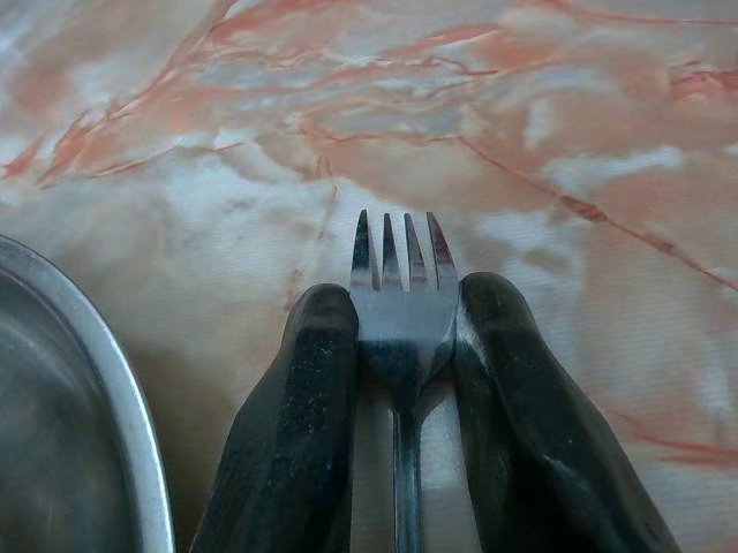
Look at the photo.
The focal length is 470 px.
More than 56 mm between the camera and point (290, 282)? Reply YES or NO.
YES.
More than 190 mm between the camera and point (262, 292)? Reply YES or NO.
NO.
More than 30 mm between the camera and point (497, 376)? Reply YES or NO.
YES.
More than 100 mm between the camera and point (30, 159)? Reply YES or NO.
YES.
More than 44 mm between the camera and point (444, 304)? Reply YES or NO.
YES.
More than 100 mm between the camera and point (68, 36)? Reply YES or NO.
YES.
